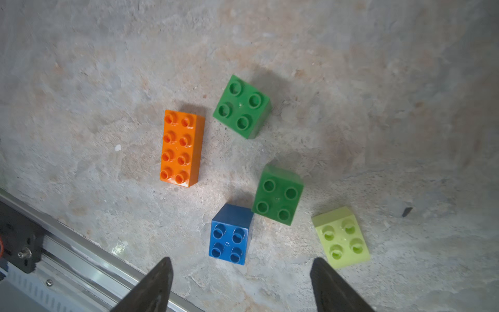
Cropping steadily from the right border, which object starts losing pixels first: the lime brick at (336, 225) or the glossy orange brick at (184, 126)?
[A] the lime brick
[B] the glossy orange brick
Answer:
A
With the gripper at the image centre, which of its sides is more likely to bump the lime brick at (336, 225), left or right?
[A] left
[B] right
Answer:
B
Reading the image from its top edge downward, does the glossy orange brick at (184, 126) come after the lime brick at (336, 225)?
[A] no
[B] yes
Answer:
A
